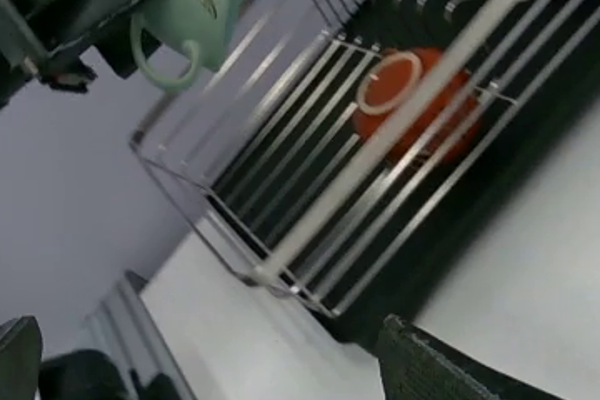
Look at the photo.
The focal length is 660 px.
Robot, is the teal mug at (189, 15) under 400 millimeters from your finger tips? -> yes
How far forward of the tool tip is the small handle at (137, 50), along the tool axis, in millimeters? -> 226 millimeters
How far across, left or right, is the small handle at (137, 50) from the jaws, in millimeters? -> 39 millimeters to the left
